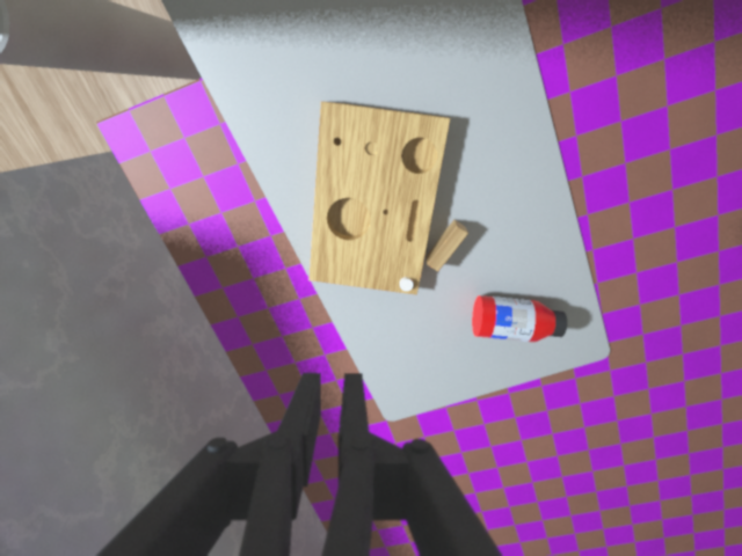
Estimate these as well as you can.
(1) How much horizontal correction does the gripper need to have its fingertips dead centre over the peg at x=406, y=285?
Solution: about 9.6 cm
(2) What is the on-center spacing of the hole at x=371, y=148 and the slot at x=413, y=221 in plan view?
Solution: about 8.5 cm
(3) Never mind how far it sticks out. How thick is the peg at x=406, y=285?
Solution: about 1.4 cm
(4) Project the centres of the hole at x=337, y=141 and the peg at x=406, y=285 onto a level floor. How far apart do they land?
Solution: about 16.6 cm
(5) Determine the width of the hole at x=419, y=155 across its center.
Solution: about 3.5 cm
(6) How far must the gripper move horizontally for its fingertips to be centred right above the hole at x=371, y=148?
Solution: about 5.5 cm
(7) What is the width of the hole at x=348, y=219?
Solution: about 4.6 cm
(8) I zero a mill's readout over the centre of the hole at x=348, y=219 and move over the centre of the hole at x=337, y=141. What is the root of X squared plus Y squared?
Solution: about 7.9 cm
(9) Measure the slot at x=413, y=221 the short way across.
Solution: about 0.9 cm
